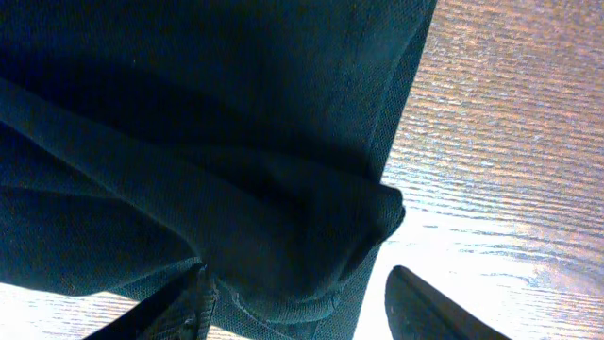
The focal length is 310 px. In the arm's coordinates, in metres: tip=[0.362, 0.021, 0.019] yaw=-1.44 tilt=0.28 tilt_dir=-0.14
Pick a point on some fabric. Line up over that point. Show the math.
Fabric: at (200, 113)
Where the gripper would land: (298, 280)
Error right in the picture ≈ -0.035 m
Error up in the picture ≈ 0.051 m
Picture right, in the arm's axes = (cos(yaw), sin(yaw)) = (cos(-1.44), sin(-1.44)) = (0.130, -0.991)
Picture up, in the arm's axes = (-sin(yaw), cos(yaw)) = (0.991, 0.130)
Move = error right × picture right + error up × picture up = -0.035 × (0.130, -0.991) + 0.051 × (0.991, 0.130) = (0.046, 0.041) m
Goal = tip + move = (0.362, 0.021) + (0.046, 0.041) = (0.408, 0.062) m
Distance to move = √(0.046² + 0.041²) = 0.062 m
Lined up already (within 0.02 m)? 0.062 ≥ 0.02, so no
